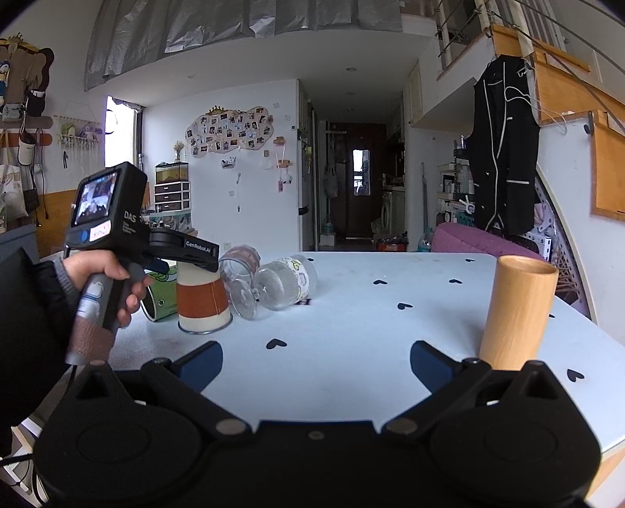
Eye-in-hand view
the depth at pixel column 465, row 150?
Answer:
About 1434 mm from the camera.
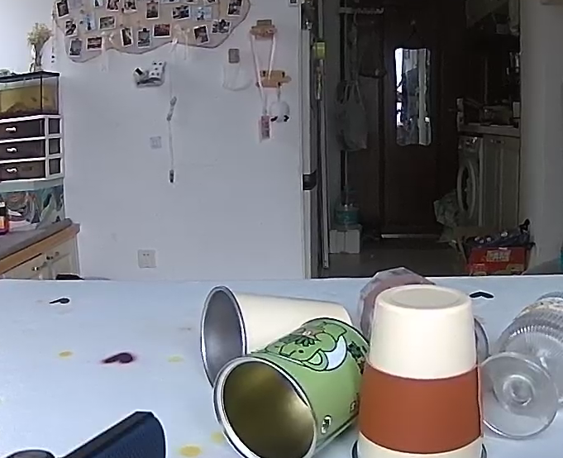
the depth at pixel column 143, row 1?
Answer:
About 2603 mm from the camera.
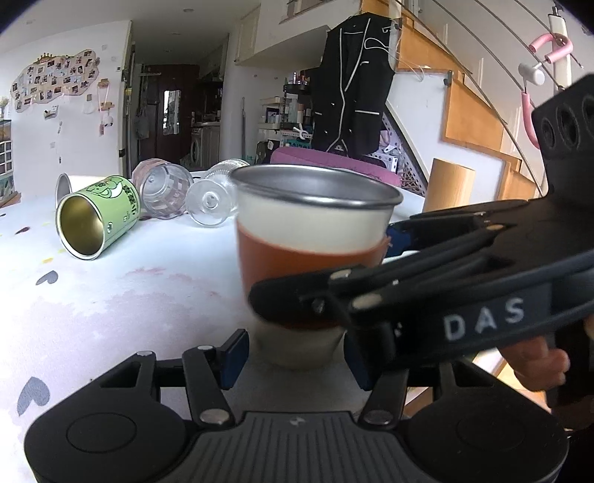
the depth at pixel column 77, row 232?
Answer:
About 238 mm from the camera.
